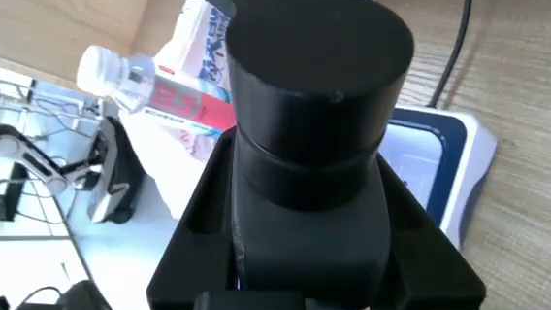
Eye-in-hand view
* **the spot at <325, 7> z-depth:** 0.067 m
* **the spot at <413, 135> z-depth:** 0.209 m
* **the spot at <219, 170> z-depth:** 0.102 m
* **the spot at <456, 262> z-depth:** 0.076 m
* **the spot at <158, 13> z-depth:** 0.630 m
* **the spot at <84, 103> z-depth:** 2.538 m
